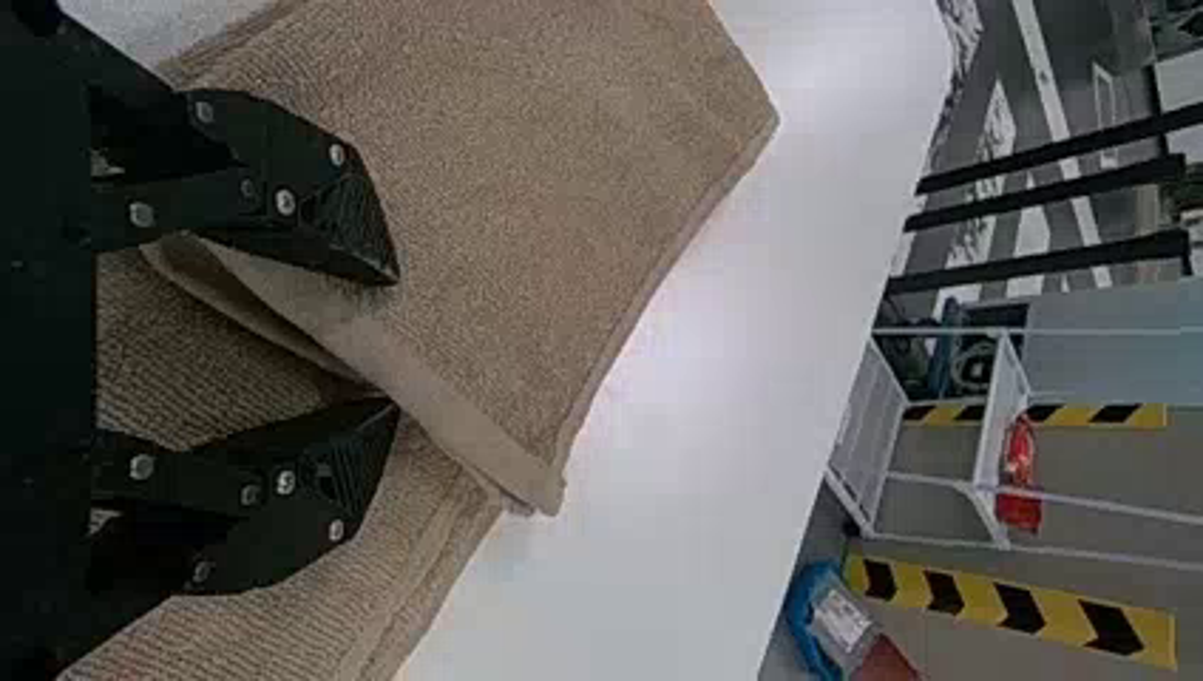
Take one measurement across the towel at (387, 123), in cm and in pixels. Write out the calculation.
Real size ≈ 18.4 cm
Endpoints: (226, 32), (660, 279)
Size in pixels = √((660 - 226)² + (279 - 32)²) = 499 px
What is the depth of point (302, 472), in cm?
15.2
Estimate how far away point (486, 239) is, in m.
0.232
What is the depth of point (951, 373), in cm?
228.0
